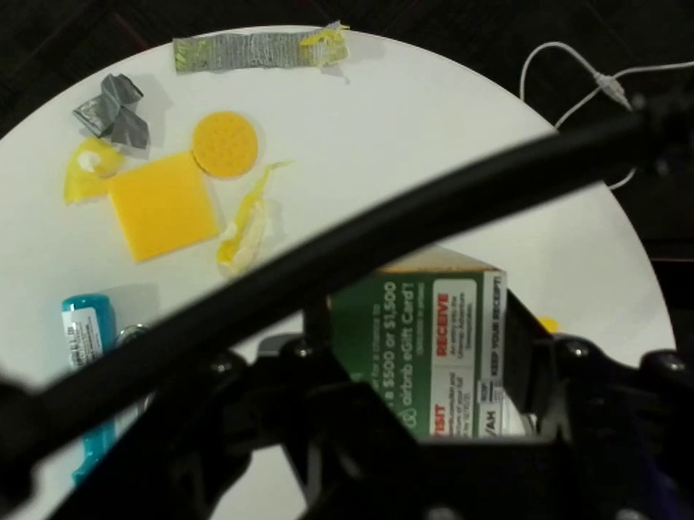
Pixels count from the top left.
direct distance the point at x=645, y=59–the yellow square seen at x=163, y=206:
126.4cm
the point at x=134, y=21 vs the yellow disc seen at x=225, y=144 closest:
the yellow disc seen at x=225, y=144
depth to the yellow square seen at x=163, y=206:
37.0cm
